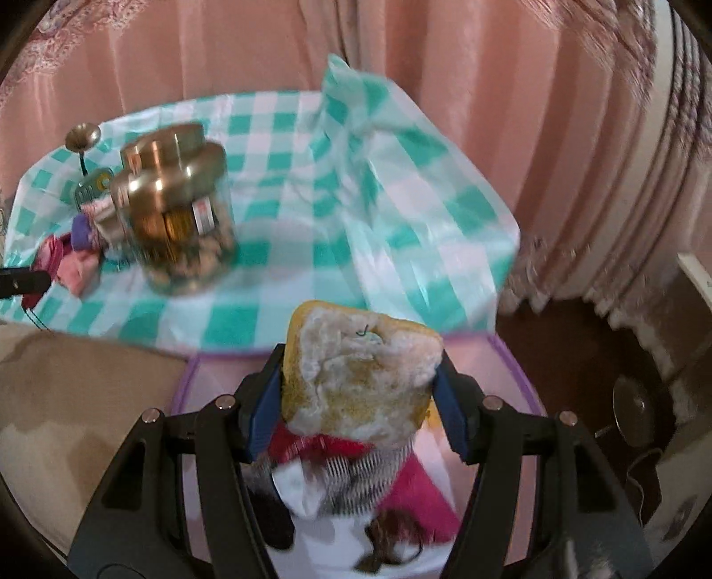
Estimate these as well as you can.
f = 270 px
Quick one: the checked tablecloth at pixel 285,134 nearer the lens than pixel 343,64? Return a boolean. false
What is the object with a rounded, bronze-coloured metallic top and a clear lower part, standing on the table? It is a lidded jar or canister.
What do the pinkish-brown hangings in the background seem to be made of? They seem to be made of fabric.
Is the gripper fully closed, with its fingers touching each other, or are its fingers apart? The gripper is not fully closed, as its fingers are apart with an object between them.
